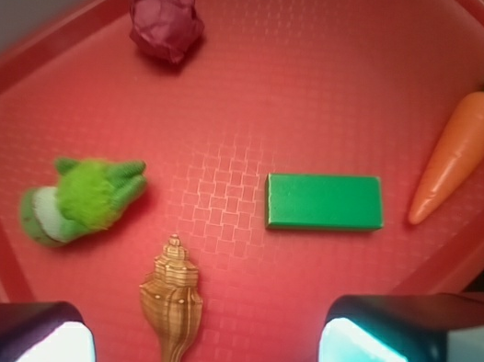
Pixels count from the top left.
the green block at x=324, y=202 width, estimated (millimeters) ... 30
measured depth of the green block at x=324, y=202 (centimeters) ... 16.1
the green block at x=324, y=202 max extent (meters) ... 0.062
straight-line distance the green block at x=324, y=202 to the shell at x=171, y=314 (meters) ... 0.098
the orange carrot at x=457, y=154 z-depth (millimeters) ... 157
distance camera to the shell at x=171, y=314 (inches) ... 5.6
